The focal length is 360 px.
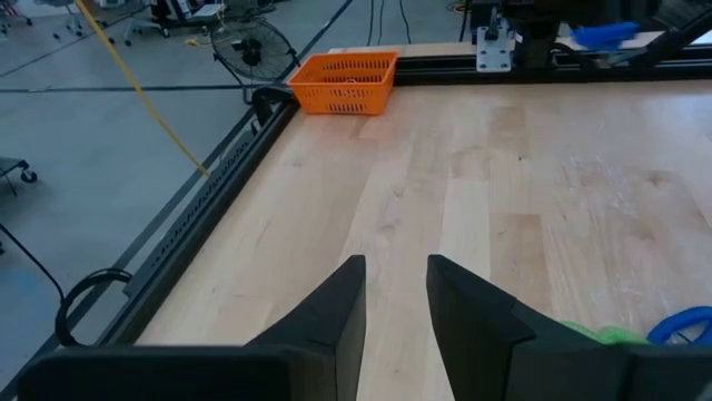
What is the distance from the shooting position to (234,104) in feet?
8.831

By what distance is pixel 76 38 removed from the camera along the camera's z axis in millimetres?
4757

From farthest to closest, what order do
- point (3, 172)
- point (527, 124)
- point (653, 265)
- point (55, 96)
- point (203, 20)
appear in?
point (203, 20) → point (55, 96) → point (3, 172) → point (527, 124) → point (653, 265)

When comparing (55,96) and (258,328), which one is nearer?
(258,328)

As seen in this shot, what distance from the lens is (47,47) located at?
451.5 centimetres

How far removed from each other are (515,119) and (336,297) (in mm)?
481

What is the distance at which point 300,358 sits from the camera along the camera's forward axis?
0.127 ft

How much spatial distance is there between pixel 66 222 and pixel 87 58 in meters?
3.184

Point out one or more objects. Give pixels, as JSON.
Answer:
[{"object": "orange basket", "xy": [346, 82]}]

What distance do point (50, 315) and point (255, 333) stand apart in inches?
67.69

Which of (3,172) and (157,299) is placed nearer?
(157,299)

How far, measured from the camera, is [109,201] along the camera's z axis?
2.036 metres

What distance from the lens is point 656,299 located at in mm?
279

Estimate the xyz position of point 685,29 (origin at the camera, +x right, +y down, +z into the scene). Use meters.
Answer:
(0.422, -0.225, 0.462)

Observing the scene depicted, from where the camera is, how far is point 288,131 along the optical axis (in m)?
0.545

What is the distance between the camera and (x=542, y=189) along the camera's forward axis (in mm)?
384

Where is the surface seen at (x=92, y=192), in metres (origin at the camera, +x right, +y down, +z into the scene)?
(-1.586, -0.073, 2.126)

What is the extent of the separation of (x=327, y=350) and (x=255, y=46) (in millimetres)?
2675
